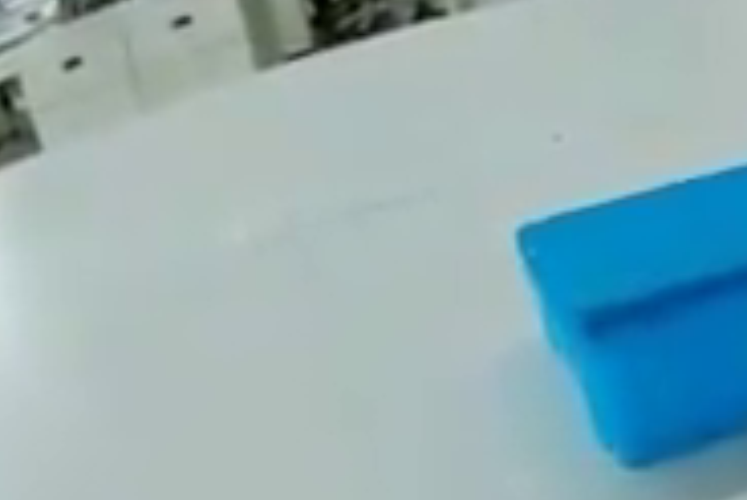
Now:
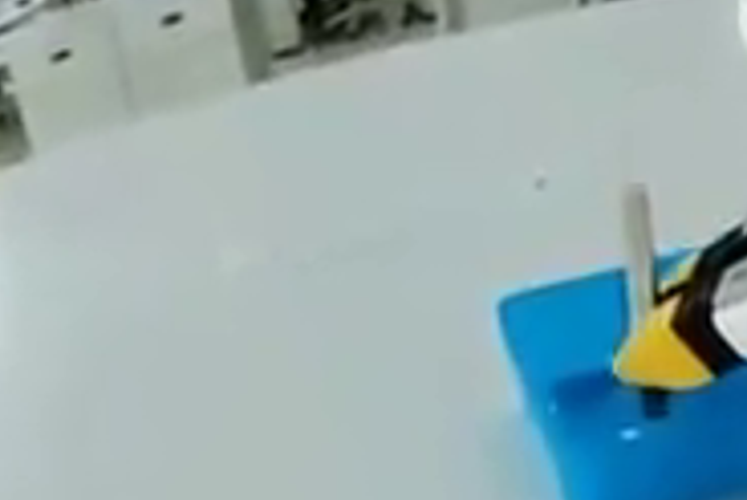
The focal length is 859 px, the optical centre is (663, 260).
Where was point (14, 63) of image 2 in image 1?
[25, 73]
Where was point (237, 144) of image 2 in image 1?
[250, 127]
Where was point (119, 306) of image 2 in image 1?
[132, 284]
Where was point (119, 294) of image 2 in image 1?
[132, 273]
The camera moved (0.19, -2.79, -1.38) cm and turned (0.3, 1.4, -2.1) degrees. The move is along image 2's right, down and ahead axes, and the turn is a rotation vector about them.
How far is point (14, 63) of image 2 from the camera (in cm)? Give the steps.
In image 1: (25, 73)
Lens distortion: too large to triangulate
Estimated depth: about 200.1 cm
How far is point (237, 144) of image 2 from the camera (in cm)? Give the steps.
In image 1: (250, 127)
Lens distortion: too large to triangulate
Estimated depth: about 81.2 cm
